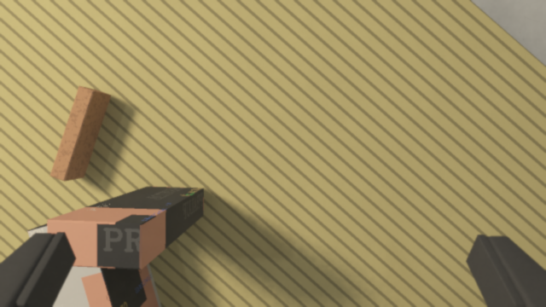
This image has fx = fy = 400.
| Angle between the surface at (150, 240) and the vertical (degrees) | 0 degrees |
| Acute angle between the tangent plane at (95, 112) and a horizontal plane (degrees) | 90 degrees |
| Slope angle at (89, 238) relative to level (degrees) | 0 degrees |
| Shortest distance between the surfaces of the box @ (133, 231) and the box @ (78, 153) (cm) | 5.1cm |
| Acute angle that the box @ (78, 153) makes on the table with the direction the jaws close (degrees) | 71 degrees |
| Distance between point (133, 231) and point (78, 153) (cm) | 14.5cm |
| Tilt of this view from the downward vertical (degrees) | 4 degrees |
